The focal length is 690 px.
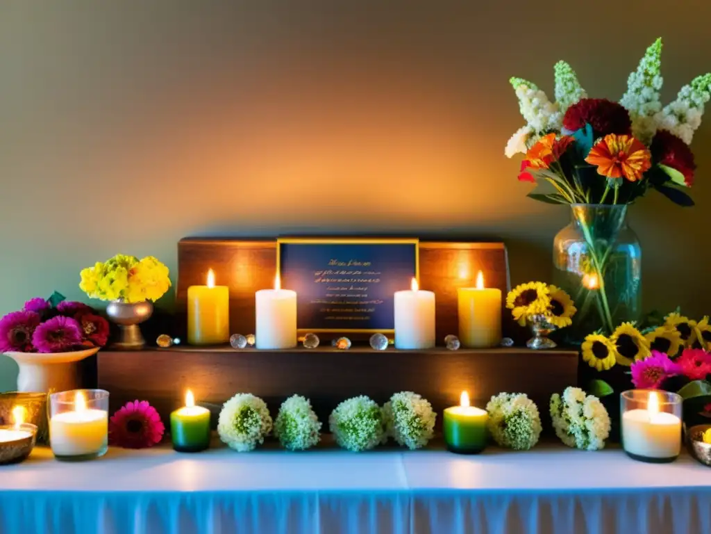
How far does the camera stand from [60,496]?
3.97ft

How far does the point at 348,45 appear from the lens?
5.65 ft

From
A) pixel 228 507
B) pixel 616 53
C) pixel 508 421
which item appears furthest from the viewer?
pixel 616 53

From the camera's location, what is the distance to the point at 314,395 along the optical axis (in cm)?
153

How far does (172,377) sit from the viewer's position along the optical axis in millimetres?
1537

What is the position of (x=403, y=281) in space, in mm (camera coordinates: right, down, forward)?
(117, 34, 1670)

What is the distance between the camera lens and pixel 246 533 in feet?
4.01

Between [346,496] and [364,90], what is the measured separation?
3.25 ft

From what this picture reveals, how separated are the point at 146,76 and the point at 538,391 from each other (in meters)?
1.22

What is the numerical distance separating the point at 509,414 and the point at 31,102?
138cm

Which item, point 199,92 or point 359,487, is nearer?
point 359,487

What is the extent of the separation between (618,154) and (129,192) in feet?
3.81

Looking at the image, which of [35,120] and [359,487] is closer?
[359,487]

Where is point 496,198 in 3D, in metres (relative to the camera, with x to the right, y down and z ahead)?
(0.36, -0.17, 1.74)

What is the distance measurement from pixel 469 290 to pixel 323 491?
0.59 metres

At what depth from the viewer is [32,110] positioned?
5.74ft

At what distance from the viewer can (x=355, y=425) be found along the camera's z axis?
1409 millimetres

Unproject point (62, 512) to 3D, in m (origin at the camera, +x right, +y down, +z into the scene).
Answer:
(-0.52, 0.43, 1.21)

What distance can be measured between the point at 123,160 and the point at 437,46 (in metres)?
0.84

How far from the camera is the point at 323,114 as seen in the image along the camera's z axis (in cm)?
173

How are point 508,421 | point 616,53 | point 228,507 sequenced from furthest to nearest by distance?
point 616,53 > point 508,421 > point 228,507

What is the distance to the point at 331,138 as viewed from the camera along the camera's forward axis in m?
1.74

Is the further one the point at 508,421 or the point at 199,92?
the point at 199,92
